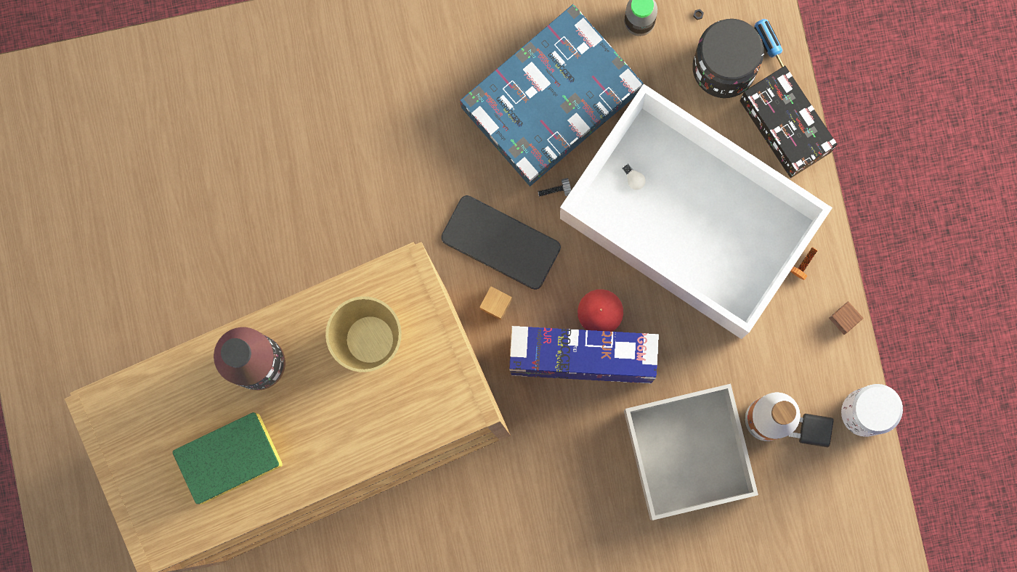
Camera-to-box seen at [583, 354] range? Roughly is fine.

2.9 m

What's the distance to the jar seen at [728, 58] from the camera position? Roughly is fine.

2.9 m

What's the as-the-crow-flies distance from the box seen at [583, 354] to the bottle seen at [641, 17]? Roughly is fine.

0.5 m

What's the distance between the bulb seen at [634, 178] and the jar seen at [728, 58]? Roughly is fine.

0.2 m

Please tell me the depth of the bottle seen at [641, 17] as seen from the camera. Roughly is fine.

3.0 m

